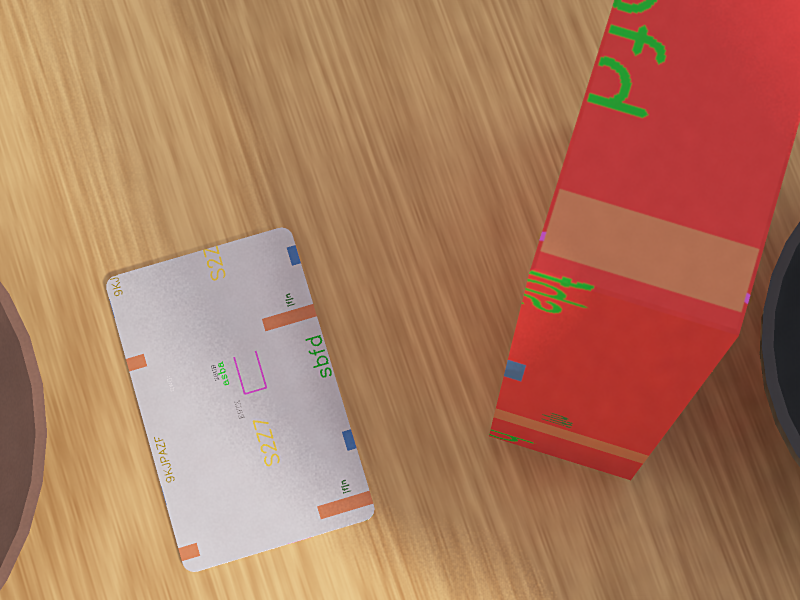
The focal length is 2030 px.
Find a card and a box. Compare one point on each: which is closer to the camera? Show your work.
Card: at (239, 399), depth ≈ 55.9 cm
Box: at (653, 227), depth ≈ 38.0 cm
Depths: 38.0 < 55.9
Answer: box
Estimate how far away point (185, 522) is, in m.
0.55
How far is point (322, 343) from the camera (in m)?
0.56
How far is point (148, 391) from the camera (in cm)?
55.9
